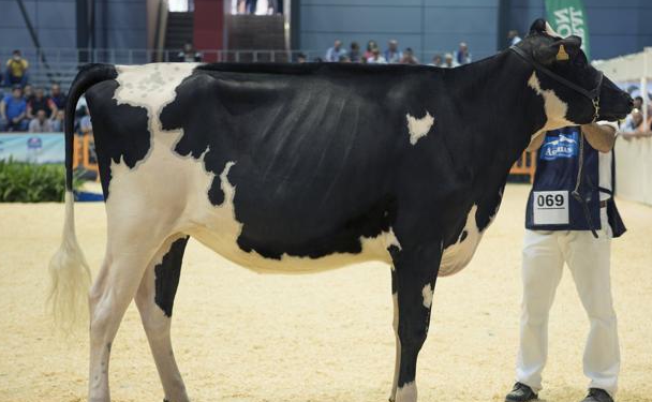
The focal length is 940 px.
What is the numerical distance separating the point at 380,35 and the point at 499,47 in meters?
4.04

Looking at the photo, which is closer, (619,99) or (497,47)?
(619,99)

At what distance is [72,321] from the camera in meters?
5.23

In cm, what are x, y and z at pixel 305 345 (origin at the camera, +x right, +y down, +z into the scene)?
(-16, 111, 720)

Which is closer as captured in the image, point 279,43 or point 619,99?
point 619,99

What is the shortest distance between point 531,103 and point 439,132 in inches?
23.4

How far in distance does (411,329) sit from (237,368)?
214 centimetres

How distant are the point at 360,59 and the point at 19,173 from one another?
13.7 m

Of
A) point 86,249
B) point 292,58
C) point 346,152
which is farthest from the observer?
point 292,58

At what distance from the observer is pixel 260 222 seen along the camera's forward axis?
4.70 metres

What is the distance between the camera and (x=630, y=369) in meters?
6.57

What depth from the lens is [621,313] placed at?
848 cm

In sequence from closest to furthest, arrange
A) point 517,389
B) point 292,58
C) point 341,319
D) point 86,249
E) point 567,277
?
point 517,389 < point 341,319 < point 567,277 < point 86,249 < point 292,58

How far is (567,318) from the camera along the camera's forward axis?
27.0 ft

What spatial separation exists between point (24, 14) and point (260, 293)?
949 inches

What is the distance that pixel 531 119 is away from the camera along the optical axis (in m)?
5.06

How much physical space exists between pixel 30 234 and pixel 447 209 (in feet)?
33.4

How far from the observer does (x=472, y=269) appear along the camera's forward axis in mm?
10836

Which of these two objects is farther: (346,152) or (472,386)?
(472,386)

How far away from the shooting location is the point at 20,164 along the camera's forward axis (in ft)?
61.6

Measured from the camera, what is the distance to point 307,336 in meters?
7.54

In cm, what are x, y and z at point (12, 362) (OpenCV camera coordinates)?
(-222, 114, 664)

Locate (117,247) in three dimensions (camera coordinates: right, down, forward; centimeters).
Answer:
(-107, 24, 482)
